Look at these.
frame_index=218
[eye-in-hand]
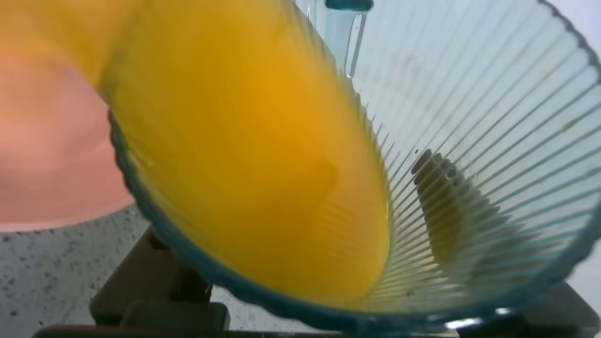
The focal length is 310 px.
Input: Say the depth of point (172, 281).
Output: About 74 mm.
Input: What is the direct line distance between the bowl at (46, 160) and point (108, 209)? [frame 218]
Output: It comes to 55 mm.
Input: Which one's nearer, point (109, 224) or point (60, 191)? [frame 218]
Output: Point (60, 191).
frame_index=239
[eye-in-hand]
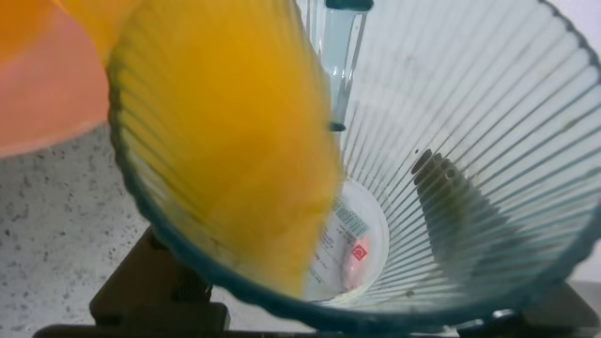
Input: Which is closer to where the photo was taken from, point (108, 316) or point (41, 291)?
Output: Point (108, 316) is closer.
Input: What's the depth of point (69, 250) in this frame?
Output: Its depth is about 173 mm.
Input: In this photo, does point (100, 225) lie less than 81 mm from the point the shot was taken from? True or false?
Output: false
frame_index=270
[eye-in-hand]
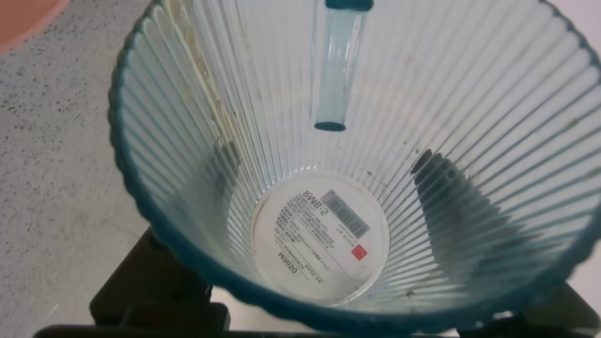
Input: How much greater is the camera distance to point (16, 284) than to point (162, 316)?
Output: Close to 231 mm.
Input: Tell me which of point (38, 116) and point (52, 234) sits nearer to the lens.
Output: That would be point (38, 116).
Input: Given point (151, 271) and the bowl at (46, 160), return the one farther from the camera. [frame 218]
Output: It's the bowl at (46, 160).
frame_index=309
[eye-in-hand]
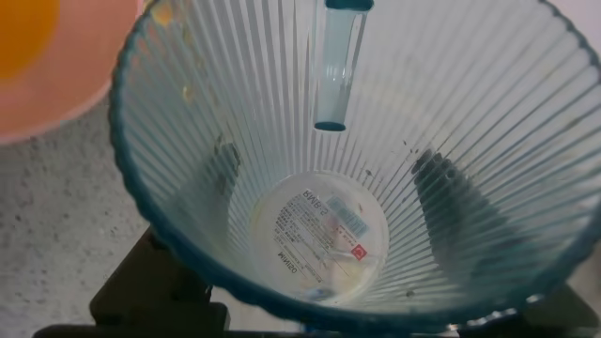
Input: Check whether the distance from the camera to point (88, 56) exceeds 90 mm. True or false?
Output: true
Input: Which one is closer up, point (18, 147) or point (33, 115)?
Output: Going with point (33, 115).
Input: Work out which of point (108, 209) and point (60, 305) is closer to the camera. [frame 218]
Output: point (108, 209)
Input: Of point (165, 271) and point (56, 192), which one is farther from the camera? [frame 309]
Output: Point (56, 192), it's more distant.
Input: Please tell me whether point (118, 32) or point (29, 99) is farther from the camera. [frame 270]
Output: Point (118, 32) is the farther one.
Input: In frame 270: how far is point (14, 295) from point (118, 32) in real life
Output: I'd say 275 mm.
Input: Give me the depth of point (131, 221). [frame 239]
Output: Close to 208 mm.
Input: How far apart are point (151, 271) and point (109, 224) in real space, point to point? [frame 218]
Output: That's roughly 141 mm.
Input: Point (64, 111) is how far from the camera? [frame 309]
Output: The depth is 110 mm.
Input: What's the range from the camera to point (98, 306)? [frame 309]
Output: Somewhere near 65 mm.
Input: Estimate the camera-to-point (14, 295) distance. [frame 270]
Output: Close to 299 mm.
